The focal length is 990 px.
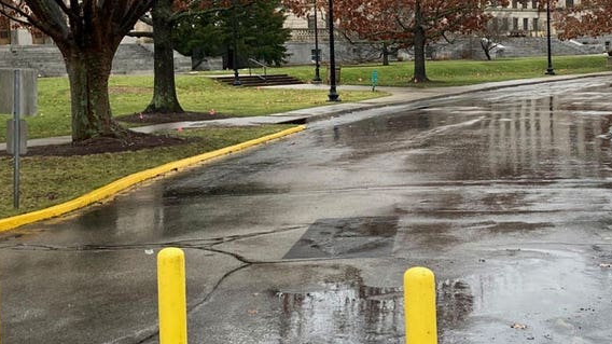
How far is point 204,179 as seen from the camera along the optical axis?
676 inches

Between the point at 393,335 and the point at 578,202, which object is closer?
the point at 393,335

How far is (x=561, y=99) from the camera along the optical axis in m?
35.4

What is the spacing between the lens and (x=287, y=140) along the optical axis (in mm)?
24002

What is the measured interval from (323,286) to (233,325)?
1327 millimetres

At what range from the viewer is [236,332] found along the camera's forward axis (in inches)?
286

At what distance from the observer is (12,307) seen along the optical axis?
8.47 m

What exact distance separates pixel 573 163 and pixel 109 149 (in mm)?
9724

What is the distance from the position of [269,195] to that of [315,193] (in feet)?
2.18

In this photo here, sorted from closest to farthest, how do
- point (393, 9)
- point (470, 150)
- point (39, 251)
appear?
point (39, 251), point (470, 150), point (393, 9)

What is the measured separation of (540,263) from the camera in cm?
901

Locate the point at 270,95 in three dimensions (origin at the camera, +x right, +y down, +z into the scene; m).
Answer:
(-1.45, -3.20, 41.56)

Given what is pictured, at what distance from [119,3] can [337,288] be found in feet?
47.2

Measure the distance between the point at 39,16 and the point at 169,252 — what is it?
18669 mm

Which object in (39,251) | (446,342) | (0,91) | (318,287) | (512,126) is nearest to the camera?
(446,342)

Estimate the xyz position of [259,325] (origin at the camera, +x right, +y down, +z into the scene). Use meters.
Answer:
(-0.34, 1.13, 7.43)

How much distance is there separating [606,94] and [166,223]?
1114 inches

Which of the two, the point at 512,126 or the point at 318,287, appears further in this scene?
the point at 512,126

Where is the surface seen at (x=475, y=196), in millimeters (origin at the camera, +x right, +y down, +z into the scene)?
(2307, 336, 13427)

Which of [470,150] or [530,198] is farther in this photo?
[470,150]

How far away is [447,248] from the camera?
9921 mm

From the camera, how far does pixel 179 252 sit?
4.71 m

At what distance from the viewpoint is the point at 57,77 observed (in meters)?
54.4
